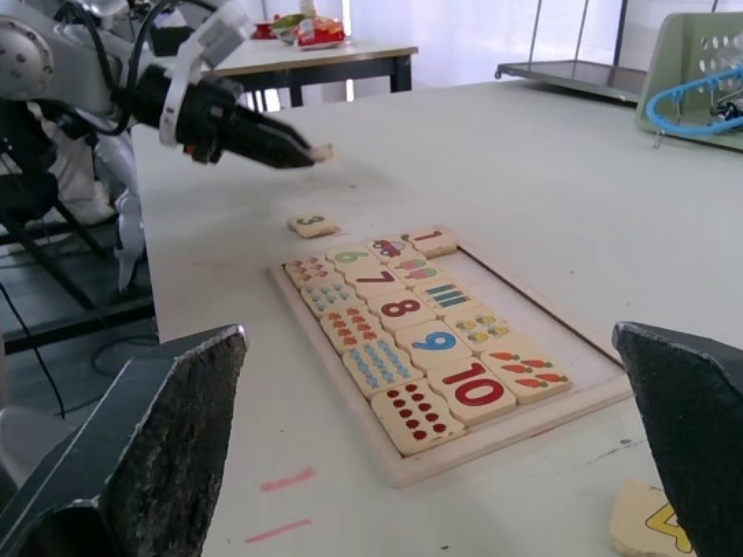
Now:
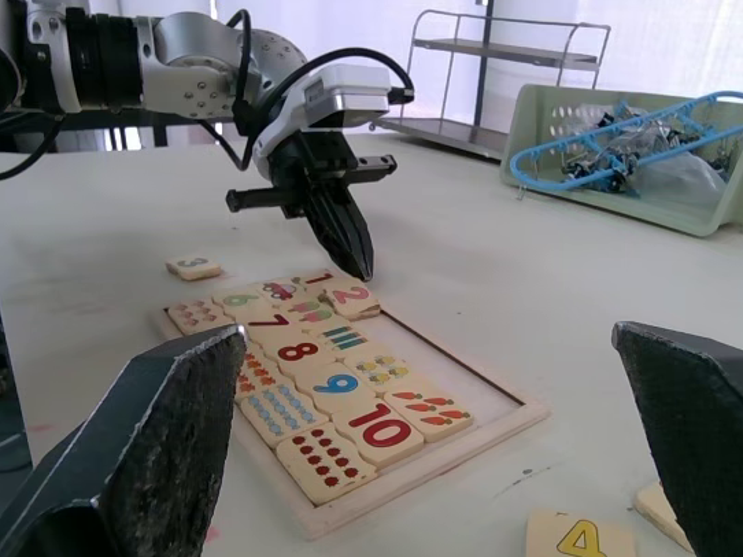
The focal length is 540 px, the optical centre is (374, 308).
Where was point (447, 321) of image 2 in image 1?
[557, 281]
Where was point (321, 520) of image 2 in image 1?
[407, 471]
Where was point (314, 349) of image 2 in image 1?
[416, 306]
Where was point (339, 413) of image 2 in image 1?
[434, 370]
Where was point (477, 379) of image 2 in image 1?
[582, 342]
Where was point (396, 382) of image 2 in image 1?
[495, 341]
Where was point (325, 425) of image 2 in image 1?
[419, 381]
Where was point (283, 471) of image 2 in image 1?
[376, 421]
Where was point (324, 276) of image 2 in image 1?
[433, 233]
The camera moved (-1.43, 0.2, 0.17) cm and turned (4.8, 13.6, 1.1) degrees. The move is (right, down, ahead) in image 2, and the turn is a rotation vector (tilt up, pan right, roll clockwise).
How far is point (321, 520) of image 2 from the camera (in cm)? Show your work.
Match in image 1: (407, 471)
Lens distortion: small
With the camera's turn undone = (407, 471) rotated by (-4.8, -13.6, -1.1) degrees = (281, 525)
Shift in x = 281 - 321 = -40 px
Pixels from centre = 281 - 374 = -93 px
Depth = (focal length * move right - pixels from centre * move ahead) / shift = (540 * (-1.43) - (-93) * 0.17) / (-40) = (-772.2 - (-15.81)) / (-40) = -756.39 / (-40) = 18.9 cm
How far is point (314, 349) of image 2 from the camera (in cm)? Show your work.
Match in image 1: (416, 306)
Lens distortion: small
With the camera's turn undone = (416, 306) rotated by (-4.8, -13.6, -1.1) degrees = (287, 352)
Shift in x = 287 - 314 = -27 px
Pixels from centre = 287 - 374 = -87 px
Depth = (focal length * move right - pixels from centre * move ahead) / shift = (540 * (-1.43) - (-87) * 0.17) / (-27) = (-772.2 - (-14.79)) / (-27) = -757.41 / (-27) = 28.1 cm
